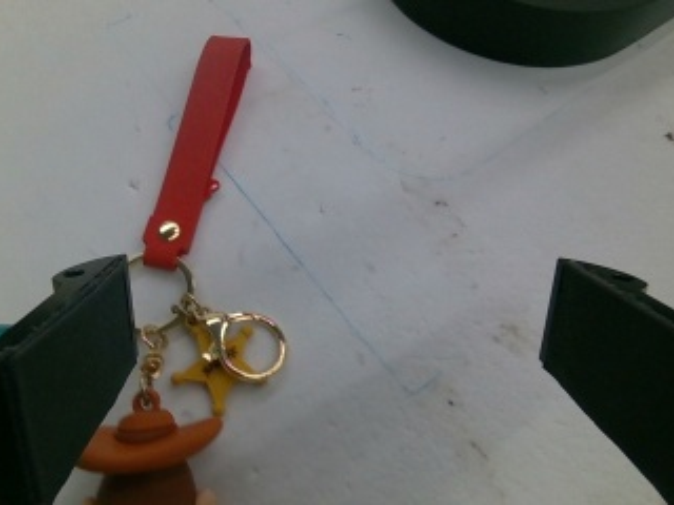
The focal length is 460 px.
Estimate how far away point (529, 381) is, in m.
0.154
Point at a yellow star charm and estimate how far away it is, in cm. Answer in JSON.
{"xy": [213, 369], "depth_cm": 15.0}
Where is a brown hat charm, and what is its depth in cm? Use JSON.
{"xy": [146, 436], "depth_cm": 13.2}
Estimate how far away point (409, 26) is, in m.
0.226
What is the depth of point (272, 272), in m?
0.168
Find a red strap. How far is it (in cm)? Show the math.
Pixel: (194, 148)
Opposite edges: (176, 145), (218, 158)
Size in the image = √((218 − 176)² + (158 − 145)²) = 44 px
Real size ≈ 1.7 cm
Distance = focal length × real size / size in the image = 460 × 1.7 / 44 = 17.8 cm
